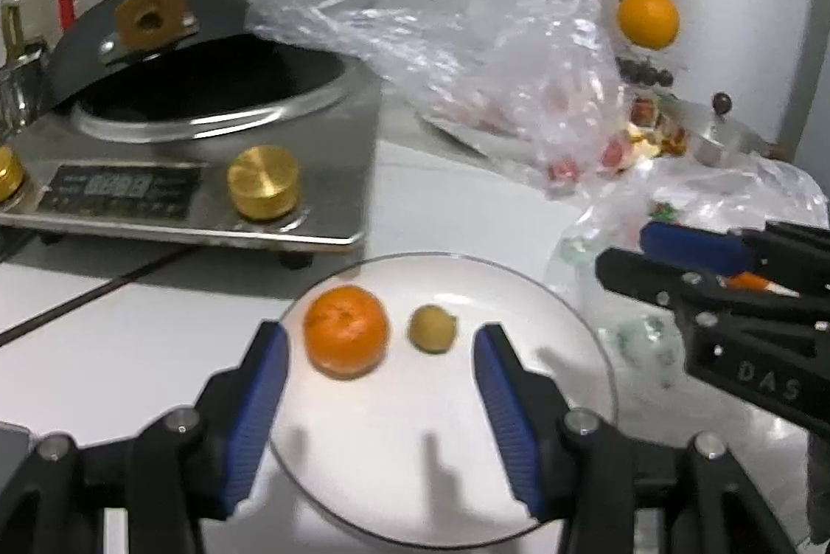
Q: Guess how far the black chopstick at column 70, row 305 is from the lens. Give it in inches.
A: about 10.3 in
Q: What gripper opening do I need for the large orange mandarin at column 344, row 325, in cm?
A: about 4.2 cm
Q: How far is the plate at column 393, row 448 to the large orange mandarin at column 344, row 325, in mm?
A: about 65 mm
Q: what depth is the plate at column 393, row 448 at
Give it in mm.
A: about 197 mm
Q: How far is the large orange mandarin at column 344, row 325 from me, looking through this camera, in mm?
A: about 214 mm
